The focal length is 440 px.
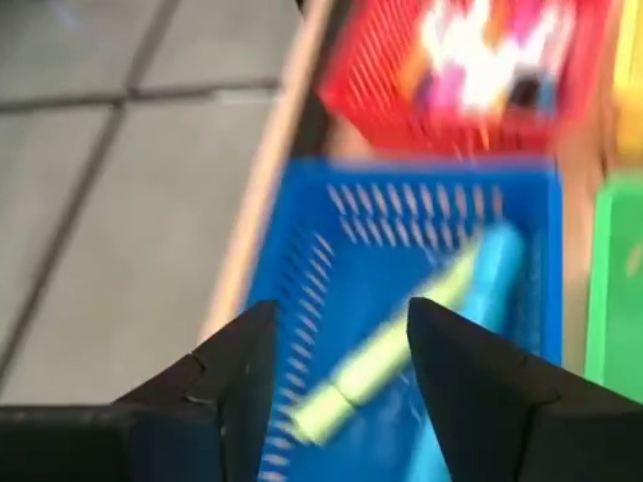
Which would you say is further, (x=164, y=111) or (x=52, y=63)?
(x=52, y=63)

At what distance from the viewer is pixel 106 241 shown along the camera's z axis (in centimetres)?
141.6

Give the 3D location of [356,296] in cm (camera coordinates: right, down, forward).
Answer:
(1.8, 2.8, 22.1)

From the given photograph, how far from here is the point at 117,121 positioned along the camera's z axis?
1.69 meters

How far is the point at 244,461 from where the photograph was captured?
0.237 feet

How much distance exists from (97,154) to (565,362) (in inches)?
70.36

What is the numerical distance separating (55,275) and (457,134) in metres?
1.57

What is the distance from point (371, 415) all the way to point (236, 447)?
142 millimetres

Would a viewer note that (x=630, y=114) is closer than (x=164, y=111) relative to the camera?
Yes

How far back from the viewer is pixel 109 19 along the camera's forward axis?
6.908 ft

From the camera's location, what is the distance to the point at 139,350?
47.12 inches

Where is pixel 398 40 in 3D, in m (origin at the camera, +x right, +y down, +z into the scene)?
(0.047, -0.124, 0.271)

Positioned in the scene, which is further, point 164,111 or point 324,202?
point 164,111

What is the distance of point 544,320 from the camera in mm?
144

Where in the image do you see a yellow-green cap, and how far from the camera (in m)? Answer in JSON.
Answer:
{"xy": [379, 360], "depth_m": 0.193}

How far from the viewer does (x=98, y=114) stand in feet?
5.76

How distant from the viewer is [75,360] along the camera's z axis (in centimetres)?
124.6

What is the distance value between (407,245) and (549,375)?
15.7 centimetres
